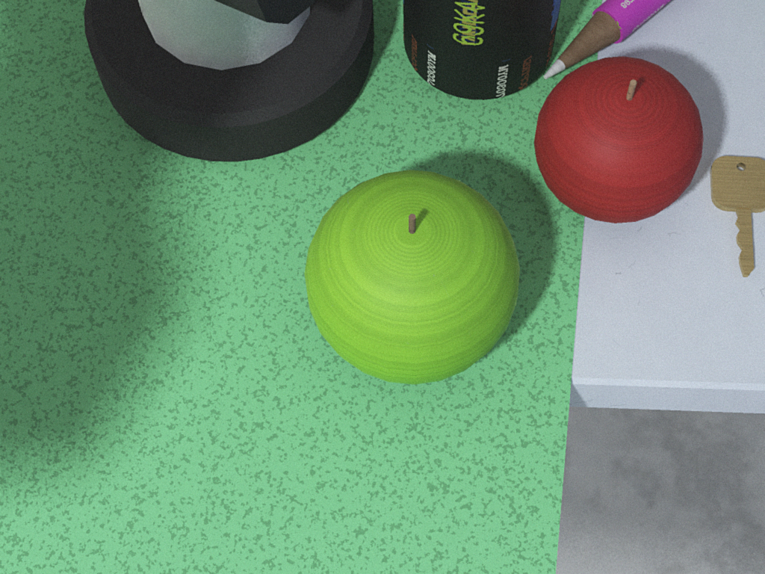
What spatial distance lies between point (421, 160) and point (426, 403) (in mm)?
110

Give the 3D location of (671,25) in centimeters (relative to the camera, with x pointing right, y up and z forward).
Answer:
(12.9, 11.7, 58.9)

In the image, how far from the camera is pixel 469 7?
509 mm

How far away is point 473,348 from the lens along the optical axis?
0.474 m

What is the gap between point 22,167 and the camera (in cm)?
56.3

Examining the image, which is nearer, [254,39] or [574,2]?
[254,39]

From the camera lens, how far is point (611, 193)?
50.4 cm

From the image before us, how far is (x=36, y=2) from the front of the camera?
600mm

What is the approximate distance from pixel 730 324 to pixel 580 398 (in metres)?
0.067

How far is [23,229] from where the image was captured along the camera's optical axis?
0.550 meters

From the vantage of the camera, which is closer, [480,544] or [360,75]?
[480,544]

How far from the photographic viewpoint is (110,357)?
0.524 metres

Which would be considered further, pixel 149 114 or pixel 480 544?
pixel 149 114

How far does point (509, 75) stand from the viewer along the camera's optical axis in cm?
55.3

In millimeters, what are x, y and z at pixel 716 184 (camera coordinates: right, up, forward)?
(139, 43, 549)

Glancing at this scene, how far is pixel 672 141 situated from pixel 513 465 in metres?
0.137

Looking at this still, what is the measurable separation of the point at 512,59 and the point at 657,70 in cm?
6.3
